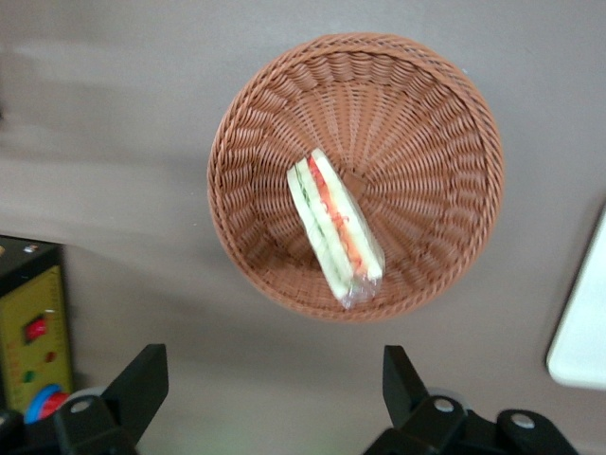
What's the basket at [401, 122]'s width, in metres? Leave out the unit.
0.288

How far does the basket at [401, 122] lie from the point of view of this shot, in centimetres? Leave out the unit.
38.0

